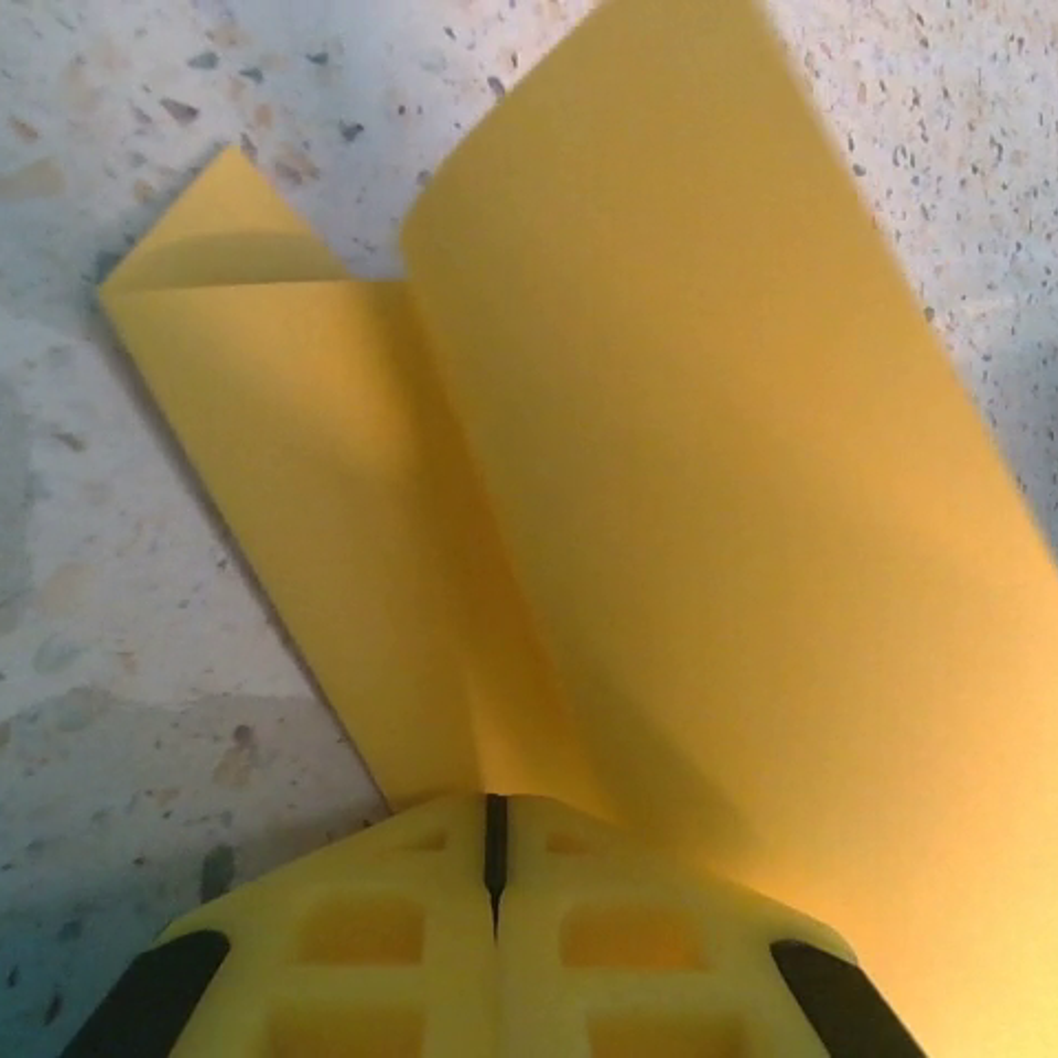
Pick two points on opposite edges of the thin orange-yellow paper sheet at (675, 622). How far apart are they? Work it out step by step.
Actual size: about 6.3 cm
Opposite edges: (379, 782), (995, 450)
Size in pixels = sqrt((995 - 379)^2 + (782 - 450)^2) = 700 px
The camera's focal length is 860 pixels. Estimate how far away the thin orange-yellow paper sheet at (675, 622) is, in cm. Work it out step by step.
Distance = focal length * actual size / size in pixels = 860 * 6.3 / 700 = 7.7 cm
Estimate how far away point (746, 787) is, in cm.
7.5
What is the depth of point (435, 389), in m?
0.083
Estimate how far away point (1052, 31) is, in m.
0.183
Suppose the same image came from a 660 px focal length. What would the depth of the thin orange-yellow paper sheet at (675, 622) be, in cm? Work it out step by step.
Distance = focal length * actual size / size in pixels = 660 * 6.3 / 700 = 5.9 cm
